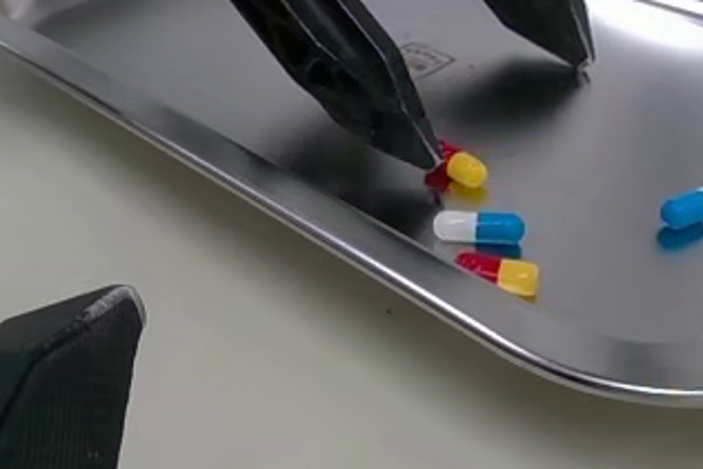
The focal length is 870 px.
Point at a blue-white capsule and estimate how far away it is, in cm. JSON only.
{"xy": [479, 227], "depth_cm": 20.1}
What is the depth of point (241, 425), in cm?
17.0
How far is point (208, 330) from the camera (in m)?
0.190
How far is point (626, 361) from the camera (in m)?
0.143
